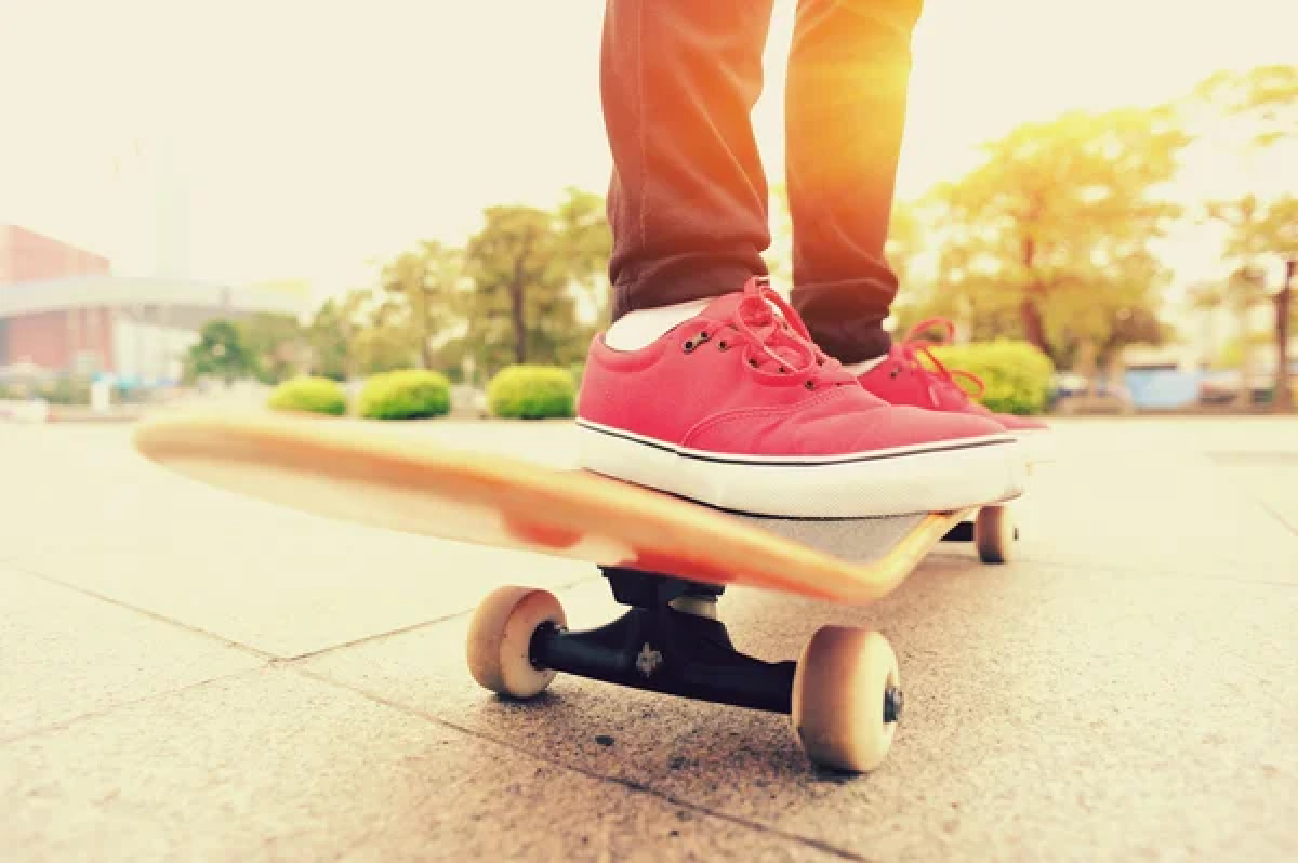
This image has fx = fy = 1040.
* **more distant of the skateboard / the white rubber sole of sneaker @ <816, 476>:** The white rubber sole of sneaker
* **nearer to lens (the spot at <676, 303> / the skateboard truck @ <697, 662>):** The skateboard truck @ <697, 662>
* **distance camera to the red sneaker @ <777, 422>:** 0.50 m
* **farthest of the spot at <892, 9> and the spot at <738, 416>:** The spot at <892, 9>
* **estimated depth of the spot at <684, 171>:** 0.55 m
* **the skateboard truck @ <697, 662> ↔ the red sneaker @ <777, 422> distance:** 0.12 m
